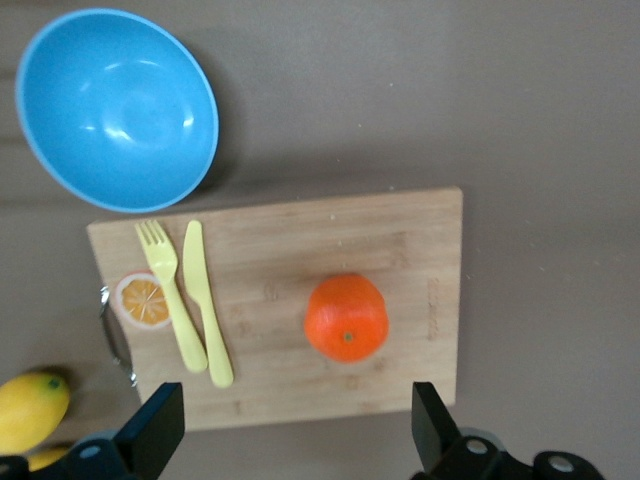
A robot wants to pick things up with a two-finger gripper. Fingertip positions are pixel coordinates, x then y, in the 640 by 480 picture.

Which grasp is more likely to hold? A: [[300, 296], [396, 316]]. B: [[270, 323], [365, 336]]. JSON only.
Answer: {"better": "A", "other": "finger_hits_object"}

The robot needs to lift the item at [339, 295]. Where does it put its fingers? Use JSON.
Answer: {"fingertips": [[294, 326], [395, 307]]}

